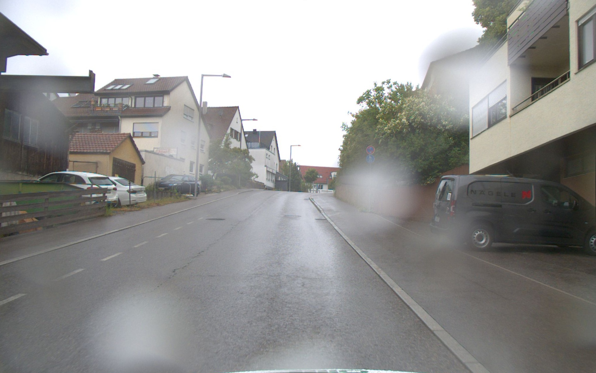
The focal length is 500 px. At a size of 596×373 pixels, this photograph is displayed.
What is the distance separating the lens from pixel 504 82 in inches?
700

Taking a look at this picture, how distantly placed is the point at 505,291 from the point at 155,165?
104 feet

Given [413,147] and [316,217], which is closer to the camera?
[316,217]

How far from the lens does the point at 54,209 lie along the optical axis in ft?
54.0

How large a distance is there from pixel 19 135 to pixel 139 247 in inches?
590

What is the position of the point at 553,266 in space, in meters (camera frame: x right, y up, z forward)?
(4.79, -1.51, 9.58)

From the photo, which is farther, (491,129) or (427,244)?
(491,129)

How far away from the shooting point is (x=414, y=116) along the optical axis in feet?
81.3

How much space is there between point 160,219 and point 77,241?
6.46m

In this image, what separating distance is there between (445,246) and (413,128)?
14.4 meters

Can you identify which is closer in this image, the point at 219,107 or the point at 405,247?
the point at 405,247

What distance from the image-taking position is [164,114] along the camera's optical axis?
48.2 meters

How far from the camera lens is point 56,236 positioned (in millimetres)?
12274

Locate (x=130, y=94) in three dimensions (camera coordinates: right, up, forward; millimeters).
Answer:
(-17191, 8454, 49933)

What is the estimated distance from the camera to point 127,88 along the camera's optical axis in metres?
50.9

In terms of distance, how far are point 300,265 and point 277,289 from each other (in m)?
2.15

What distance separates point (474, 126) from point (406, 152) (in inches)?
165

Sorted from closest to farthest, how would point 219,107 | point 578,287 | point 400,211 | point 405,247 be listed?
point 578,287 → point 405,247 → point 400,211 → point 219,107

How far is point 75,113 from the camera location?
5034 cm

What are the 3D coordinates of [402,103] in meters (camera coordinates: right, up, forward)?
(5.40, 4.15, 27.16)

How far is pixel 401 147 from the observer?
24960 mm

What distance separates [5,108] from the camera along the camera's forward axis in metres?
21.6

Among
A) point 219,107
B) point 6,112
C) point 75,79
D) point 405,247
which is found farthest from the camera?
point 219,107
